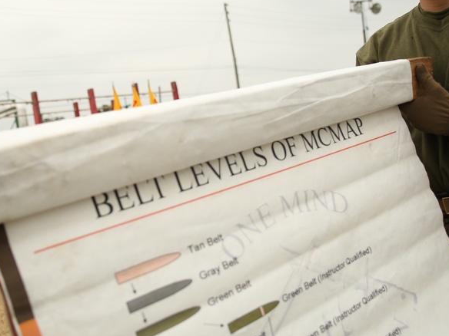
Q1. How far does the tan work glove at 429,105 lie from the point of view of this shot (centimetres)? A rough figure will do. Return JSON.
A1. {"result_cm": 124}

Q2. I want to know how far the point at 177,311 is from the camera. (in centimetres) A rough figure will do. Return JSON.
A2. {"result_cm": 106}

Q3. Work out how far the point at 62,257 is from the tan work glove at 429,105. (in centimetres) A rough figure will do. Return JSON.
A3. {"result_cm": 89}

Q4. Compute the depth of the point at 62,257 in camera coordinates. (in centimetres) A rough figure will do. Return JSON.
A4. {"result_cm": 104}

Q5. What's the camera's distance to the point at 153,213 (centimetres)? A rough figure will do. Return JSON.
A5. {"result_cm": 107}

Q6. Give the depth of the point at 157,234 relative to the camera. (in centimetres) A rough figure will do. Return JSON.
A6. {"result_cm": 107}

